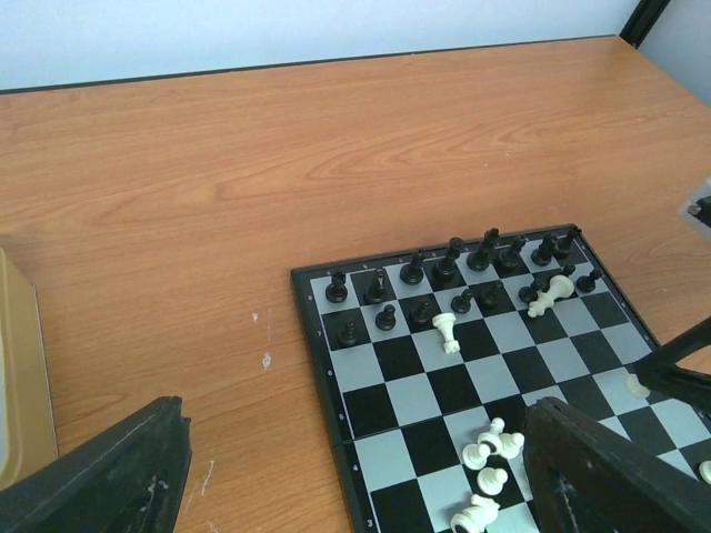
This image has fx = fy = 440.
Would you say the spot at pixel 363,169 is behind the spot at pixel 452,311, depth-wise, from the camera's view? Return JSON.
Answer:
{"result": true}
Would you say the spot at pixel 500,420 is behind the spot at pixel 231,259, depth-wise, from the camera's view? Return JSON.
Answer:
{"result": false}
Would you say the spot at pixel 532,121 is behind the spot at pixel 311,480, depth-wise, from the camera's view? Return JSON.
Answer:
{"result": true}
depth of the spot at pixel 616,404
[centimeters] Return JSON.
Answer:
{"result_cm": 31.8}
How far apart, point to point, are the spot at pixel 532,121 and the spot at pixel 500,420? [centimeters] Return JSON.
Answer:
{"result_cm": 40.0}
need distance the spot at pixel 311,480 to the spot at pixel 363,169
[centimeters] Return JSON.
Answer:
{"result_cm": 30.1}
